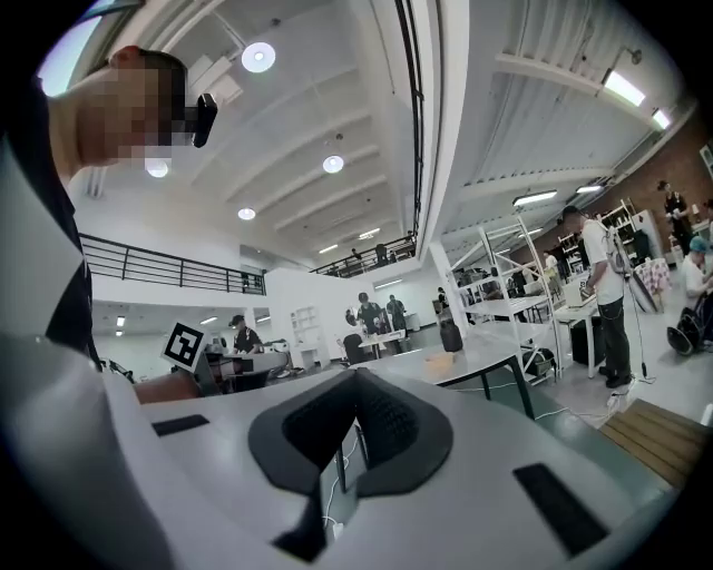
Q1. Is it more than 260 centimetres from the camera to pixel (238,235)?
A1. yep

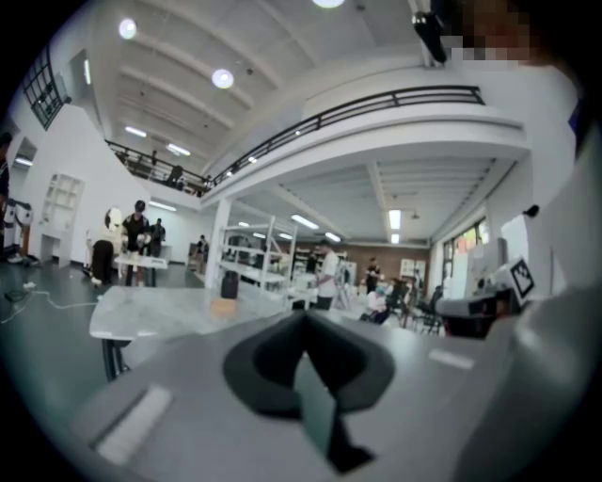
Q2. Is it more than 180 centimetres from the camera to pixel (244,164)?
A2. yep

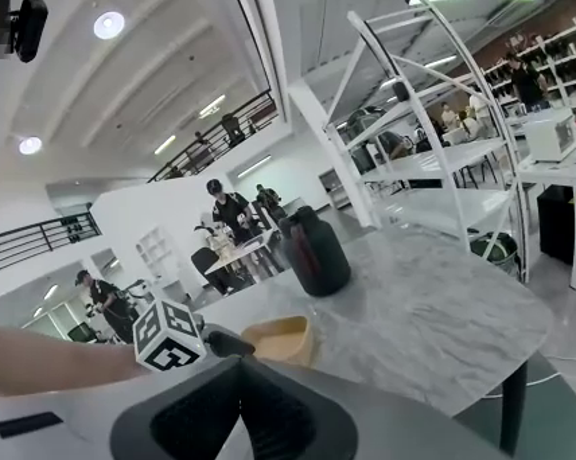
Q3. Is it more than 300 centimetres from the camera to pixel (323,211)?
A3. yep

